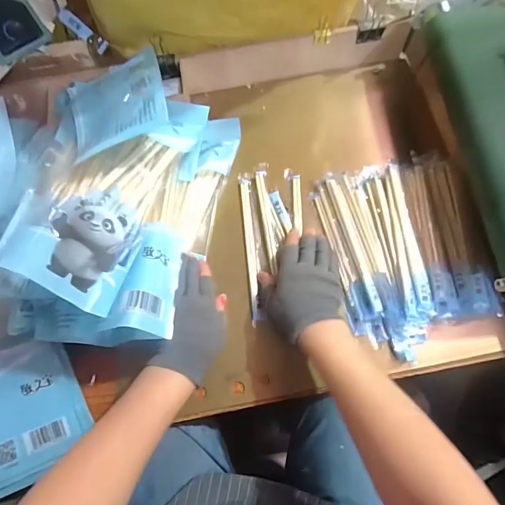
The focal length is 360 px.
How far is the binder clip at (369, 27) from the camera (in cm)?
55.5
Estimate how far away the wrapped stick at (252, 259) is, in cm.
51.2
